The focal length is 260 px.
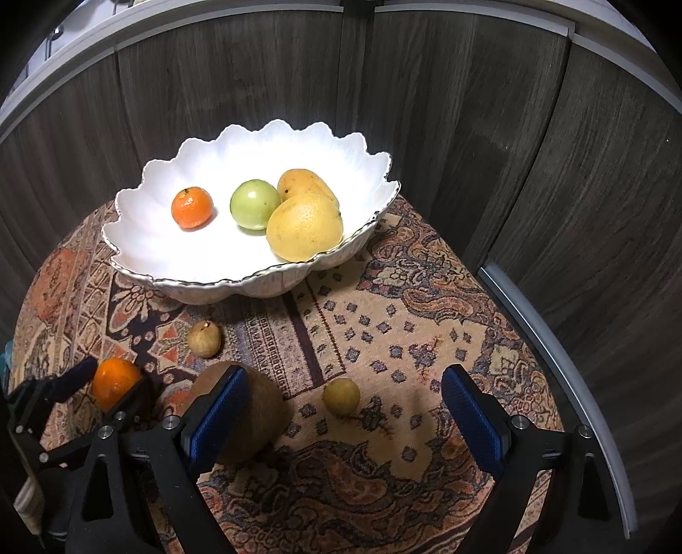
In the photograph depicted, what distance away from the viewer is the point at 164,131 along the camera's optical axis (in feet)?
1.022

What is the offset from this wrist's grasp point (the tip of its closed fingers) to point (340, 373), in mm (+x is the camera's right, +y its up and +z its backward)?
(-4, -17, -41)

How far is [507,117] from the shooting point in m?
0.199

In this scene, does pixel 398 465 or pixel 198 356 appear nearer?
pixel 398 465

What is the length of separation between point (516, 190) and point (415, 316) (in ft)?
0.652

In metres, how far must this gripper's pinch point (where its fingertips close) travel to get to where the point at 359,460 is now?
0.065

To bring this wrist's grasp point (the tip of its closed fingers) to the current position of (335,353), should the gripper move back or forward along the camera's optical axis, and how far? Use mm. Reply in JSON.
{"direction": "forward", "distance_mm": 50}

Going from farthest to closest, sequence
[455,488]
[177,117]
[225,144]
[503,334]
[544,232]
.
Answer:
[177,117] > [225,144] > [544,232] > [503,334] > [455,488]

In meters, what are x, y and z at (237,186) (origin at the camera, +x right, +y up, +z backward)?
(-0.131, 0.131, -0.284)

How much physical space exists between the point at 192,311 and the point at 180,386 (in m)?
0.066

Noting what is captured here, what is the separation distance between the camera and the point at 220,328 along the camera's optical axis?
0.612 feet

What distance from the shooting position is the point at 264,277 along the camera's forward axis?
0.444ft

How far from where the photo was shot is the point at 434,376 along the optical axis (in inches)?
6.66

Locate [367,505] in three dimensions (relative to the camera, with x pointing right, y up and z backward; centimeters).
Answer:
(1.3, -12.5, -11.8)

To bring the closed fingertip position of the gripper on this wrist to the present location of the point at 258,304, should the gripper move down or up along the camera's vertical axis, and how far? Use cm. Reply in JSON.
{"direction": "up", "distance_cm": 2.8}

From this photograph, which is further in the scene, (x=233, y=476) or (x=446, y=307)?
(x=446, y=307)

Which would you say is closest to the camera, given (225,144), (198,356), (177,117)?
(198,356)

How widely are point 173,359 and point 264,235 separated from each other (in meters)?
0.139

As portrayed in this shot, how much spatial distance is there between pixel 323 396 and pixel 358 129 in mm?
524

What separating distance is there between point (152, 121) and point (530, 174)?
0.560 metres

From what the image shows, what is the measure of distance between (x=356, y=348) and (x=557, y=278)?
243 millimetres

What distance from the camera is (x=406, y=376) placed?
16.9cm

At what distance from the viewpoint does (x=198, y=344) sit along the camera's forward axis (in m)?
0.157

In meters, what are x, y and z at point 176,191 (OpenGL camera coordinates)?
(-0.200, 0.121, -0.249)

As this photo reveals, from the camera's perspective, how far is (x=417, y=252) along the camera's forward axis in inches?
9.53

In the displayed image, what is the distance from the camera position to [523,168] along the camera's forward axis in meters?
0.214

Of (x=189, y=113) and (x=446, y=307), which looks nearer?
(x=446, y=307)
